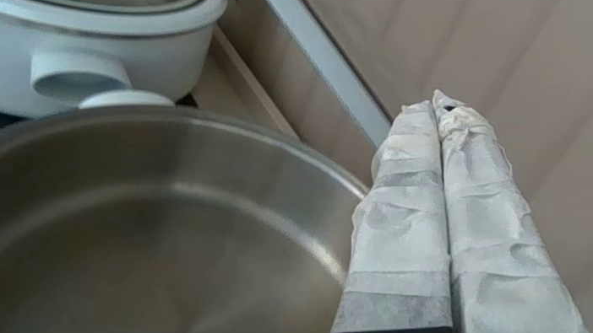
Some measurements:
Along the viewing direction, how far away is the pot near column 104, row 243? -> 0.451 m
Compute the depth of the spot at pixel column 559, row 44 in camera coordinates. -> 0.380 m
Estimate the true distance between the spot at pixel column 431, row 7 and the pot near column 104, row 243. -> 0.341 m
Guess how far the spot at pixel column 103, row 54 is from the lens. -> 0.526 m
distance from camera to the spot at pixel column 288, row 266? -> 0.479 m
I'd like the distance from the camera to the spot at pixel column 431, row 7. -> 0.490 m
